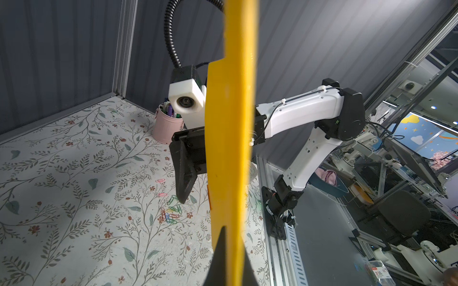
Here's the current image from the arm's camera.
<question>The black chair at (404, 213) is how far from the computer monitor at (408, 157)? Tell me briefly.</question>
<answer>~2.104 m</answer>
